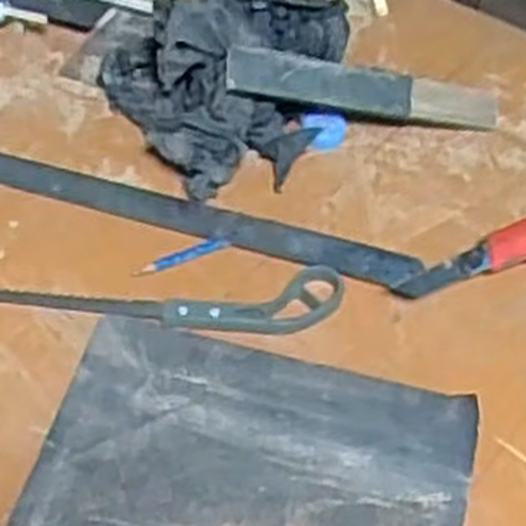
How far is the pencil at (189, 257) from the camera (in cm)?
70.4
